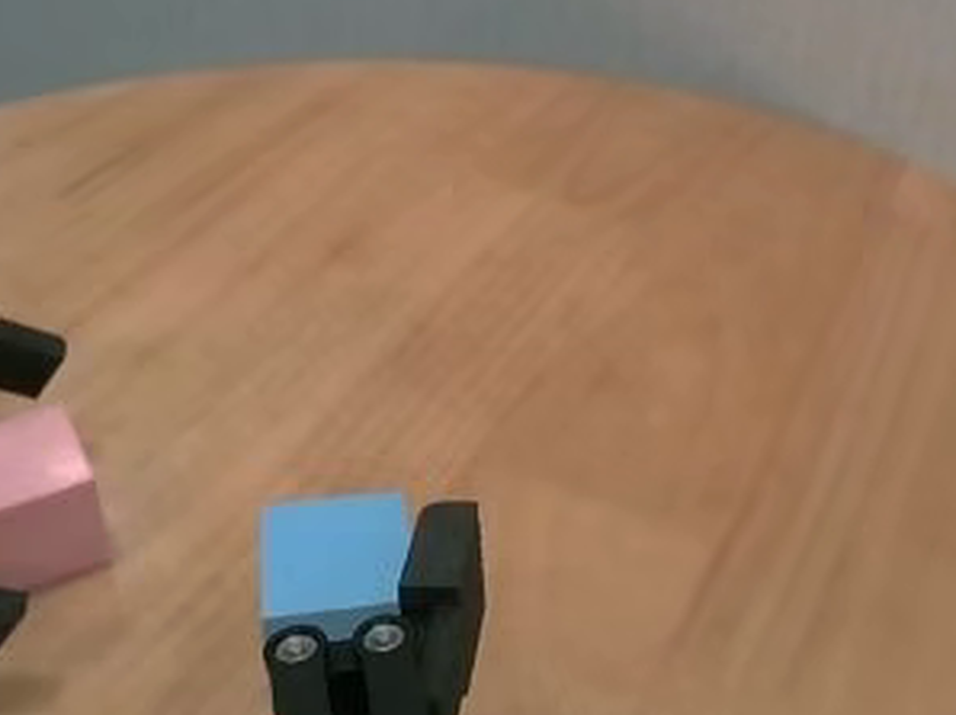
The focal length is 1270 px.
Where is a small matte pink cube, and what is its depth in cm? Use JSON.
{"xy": [20, 479], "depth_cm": 30.1}
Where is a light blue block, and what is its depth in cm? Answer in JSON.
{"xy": [332, 553], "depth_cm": 25.7}
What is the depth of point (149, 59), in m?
0.883
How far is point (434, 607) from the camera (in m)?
0.151
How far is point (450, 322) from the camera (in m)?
0.417
